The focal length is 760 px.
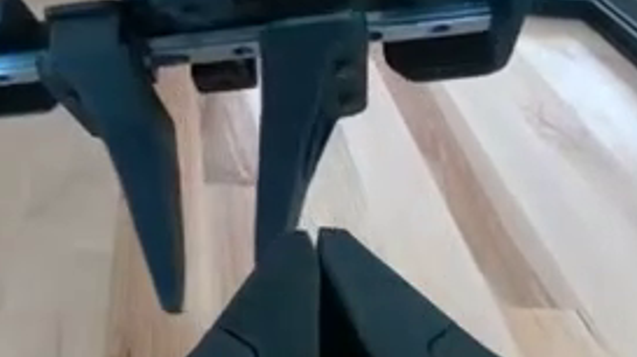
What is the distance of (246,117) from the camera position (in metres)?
0.470

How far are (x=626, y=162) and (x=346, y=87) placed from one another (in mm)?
330

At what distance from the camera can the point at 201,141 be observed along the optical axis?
0.440m

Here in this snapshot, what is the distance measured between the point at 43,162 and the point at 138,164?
0.197 meters

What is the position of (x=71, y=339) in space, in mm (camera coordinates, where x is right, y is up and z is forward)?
(-100, -65, 297)

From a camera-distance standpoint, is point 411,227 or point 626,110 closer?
point 411,227

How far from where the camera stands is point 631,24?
2.270 feet

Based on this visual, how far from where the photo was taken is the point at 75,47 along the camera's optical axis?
220 mm

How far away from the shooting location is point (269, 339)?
7.2cm

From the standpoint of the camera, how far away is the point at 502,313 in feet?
1.189

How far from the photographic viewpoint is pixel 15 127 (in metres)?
0.415

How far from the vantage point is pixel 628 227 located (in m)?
0.444

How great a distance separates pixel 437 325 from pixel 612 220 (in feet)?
1.314

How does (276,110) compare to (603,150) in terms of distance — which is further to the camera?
(603,150)

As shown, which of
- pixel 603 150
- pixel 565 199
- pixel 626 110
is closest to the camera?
pixel 565 199

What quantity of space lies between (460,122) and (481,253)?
140mm

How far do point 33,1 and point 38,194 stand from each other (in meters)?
0.262

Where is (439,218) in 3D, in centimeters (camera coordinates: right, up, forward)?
(6.3, -2.1, 41.8)

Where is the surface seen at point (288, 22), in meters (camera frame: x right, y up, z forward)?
(-0.010, 0.047, 0.225)

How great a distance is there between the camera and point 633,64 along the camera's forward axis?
2.156 ft

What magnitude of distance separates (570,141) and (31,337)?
1.217 ft

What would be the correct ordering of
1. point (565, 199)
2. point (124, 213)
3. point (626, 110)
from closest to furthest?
point (124, 213) → point (565, 199) → point (626, 110)

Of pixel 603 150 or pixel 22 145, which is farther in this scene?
pixel 603 150
